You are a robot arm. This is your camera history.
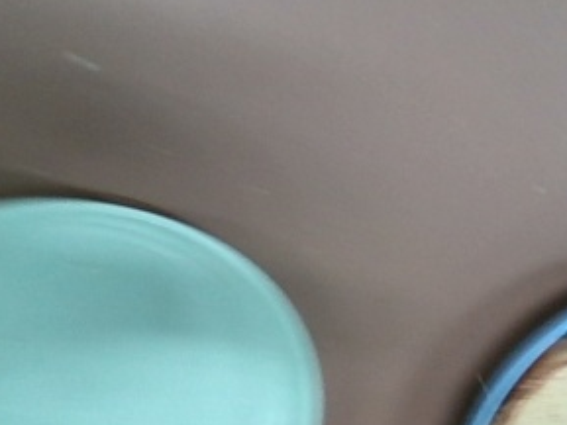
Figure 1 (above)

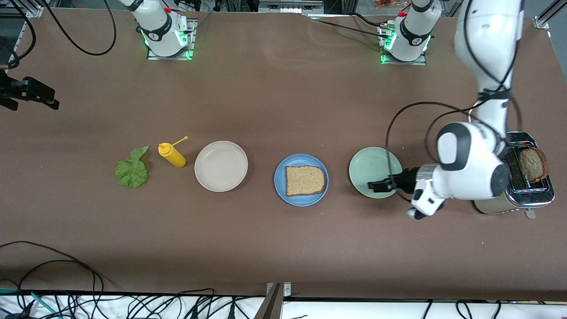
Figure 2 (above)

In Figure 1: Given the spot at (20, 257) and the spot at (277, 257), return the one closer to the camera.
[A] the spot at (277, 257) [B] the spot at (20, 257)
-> B
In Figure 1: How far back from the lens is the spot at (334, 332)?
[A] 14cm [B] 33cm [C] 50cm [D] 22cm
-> B
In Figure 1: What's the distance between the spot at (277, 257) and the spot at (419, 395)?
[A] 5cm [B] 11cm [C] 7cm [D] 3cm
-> B
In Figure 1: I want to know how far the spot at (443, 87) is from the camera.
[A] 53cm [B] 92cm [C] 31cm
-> C
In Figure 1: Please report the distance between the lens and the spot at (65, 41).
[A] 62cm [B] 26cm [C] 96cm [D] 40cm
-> B
